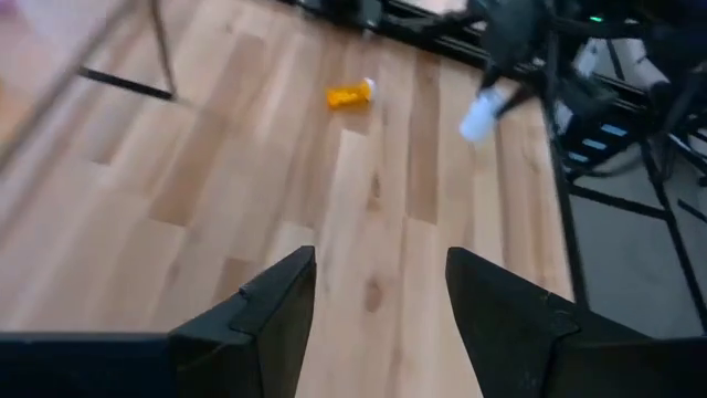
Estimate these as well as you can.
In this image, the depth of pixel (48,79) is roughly two hundred twenty-one millimetres.
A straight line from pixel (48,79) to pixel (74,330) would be one hundred ninety-seven millimetres long.
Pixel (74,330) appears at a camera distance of two hundred eighty-nine millimetres.
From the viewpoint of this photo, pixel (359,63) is five hundred twenty-three millimetres away.
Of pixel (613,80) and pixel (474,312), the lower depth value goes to pixel (474,312).
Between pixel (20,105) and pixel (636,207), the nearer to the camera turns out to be pixel (20,105).
